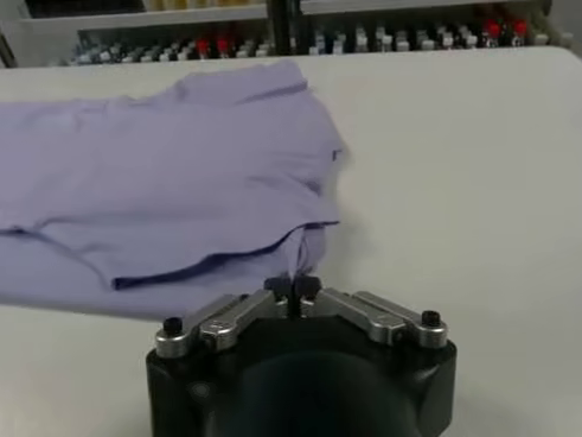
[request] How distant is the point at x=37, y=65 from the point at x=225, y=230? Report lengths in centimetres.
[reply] ~160.5 cm.
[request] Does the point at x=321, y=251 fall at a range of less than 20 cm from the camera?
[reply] No.
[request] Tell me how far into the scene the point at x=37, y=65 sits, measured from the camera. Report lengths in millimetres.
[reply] ~1482 mm.
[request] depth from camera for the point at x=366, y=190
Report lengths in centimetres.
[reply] ~30.9 cm.
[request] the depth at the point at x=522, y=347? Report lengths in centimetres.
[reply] ~19.4 cm.
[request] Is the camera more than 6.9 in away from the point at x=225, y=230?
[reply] Yes.
